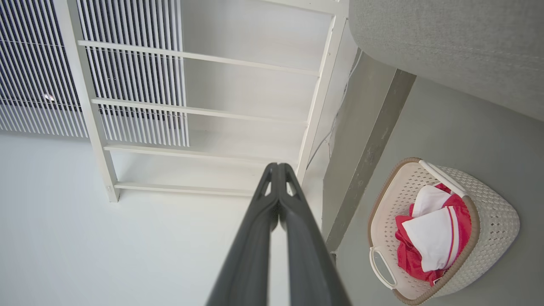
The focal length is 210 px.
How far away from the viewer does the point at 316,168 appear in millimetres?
1134

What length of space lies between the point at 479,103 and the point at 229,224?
0.985 metres

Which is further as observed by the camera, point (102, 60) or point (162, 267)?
point (162, 267)

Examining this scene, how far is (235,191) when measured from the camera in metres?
1.019

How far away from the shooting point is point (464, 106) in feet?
1.538

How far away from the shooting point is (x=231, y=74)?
0.966 m

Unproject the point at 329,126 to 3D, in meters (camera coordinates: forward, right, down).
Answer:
(1.081, 0.295, -0.129)

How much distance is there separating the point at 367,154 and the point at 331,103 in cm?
36.6

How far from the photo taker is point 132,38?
2.258 ft

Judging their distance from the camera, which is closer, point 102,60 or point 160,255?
point 102,60

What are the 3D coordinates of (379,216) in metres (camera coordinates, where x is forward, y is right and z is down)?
(0.555, 0.286, 0.176)

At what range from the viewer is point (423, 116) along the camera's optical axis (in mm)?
588

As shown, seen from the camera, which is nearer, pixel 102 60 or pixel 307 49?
pixel 102 60

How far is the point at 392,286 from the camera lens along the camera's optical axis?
1.508ft

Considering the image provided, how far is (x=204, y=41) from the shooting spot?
889 mm

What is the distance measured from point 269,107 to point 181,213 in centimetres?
67.3

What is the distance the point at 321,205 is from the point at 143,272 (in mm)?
892
